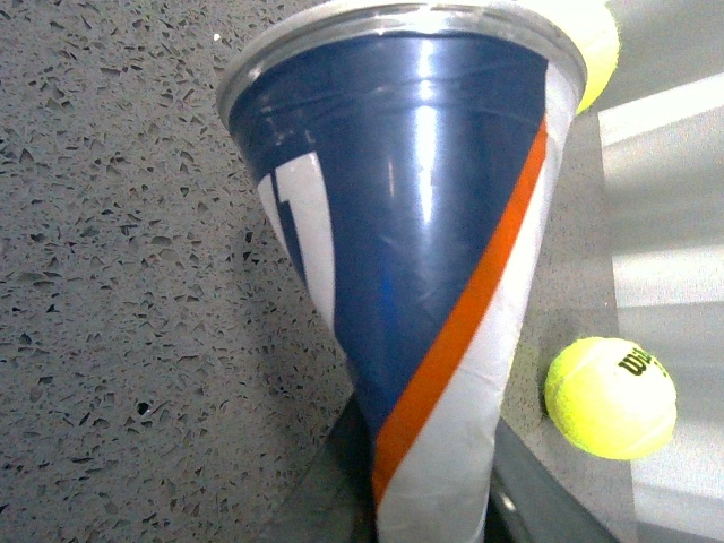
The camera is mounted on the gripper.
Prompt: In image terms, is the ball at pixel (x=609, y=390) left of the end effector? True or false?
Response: False

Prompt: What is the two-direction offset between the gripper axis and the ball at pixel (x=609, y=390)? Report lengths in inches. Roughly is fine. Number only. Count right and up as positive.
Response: 5, -4

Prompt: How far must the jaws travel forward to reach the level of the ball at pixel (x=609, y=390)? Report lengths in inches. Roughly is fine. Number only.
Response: 4

